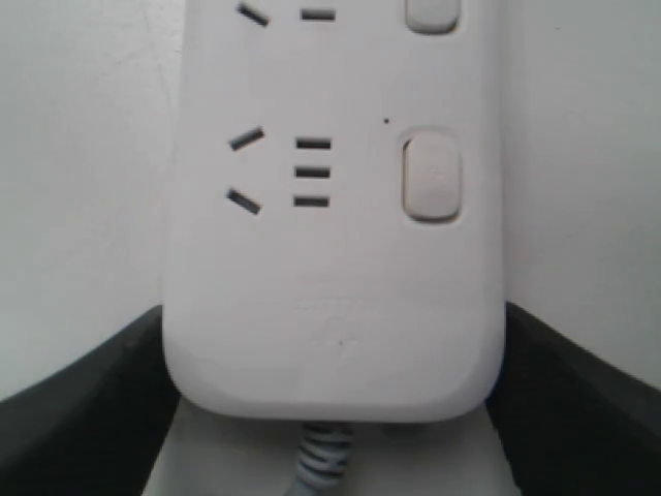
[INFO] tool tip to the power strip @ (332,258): 0.031 m.
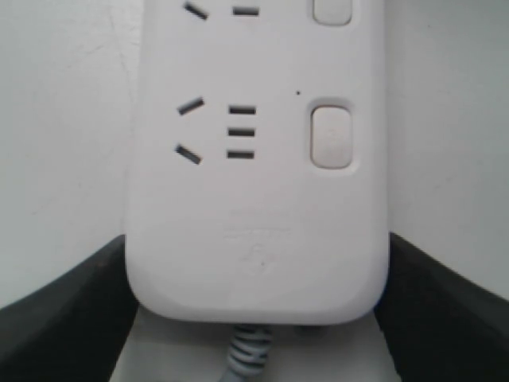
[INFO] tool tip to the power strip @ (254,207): 0.029 m.
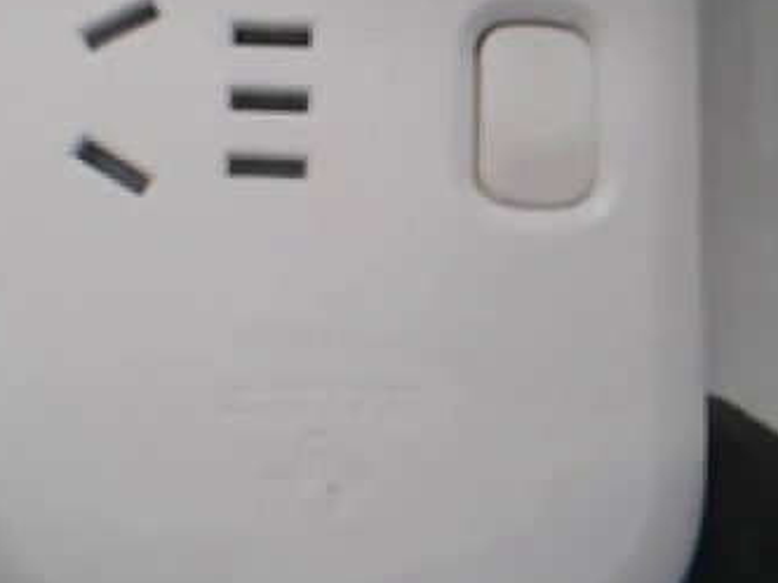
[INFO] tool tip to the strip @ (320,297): 0.031 m.
